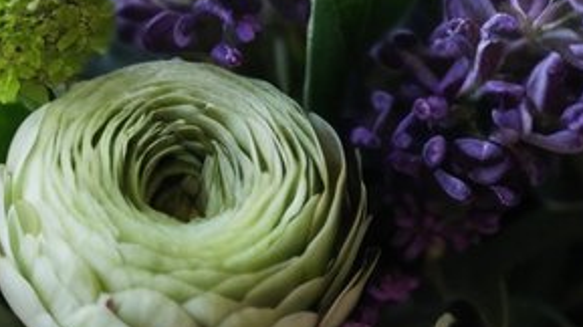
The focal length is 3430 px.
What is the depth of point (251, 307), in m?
0.463
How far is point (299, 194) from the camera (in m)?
0.467
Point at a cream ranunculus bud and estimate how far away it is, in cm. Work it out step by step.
Pixel: (178, 235)
Edge pixels: (1, 166), (350, 303)
Span in pixels = sqrt((350 - 1)^2 + (303 - 166)^2) = 375 px
True span ≈ 5.1 cm
Depth = focal length * true span / span in pixels = 3430 * 5.1 / 375 = 46.6 cm
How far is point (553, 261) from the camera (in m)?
0.542
